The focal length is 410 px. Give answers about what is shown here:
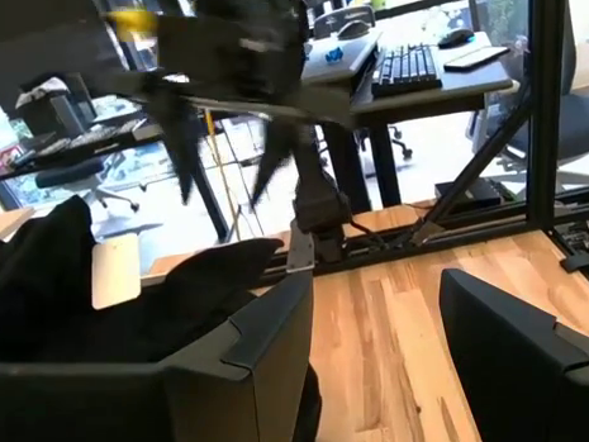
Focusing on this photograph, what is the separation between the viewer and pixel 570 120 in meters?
1.73

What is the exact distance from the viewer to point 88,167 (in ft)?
10.24

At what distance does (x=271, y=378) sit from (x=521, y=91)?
66.3 centimetres

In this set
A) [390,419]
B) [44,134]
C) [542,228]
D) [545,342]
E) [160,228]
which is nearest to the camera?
[545,342]

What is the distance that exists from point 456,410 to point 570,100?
2103mm

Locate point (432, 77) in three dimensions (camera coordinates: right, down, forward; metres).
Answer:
(0.324, -0.335, 0.933)

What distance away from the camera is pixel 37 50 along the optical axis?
3339 millimetres

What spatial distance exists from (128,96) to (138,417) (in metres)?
0.32

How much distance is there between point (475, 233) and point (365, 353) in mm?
316

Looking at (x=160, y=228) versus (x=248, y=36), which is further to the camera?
(x=160, y=228)

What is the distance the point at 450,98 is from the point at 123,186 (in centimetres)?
319.3

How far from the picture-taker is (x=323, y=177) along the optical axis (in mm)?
642

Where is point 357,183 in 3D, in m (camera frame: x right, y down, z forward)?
(0.168, -0.100, 1.067)

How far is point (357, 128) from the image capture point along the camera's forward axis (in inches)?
39.40

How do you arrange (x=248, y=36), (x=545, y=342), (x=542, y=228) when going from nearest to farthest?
(x=545, y=342) → (x=248, y=36) → (x=542, y=228)

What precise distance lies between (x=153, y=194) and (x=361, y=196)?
2837 millimetres

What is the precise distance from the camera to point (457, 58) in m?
1.06

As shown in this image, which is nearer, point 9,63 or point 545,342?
point 545,342

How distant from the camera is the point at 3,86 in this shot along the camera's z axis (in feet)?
11.26

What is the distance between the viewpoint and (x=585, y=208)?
678 mm

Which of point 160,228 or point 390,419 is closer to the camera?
point 390,419

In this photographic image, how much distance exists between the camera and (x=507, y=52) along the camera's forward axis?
1.01 metres

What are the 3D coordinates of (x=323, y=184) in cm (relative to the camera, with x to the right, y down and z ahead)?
(4.7, -5.8, 64.4)
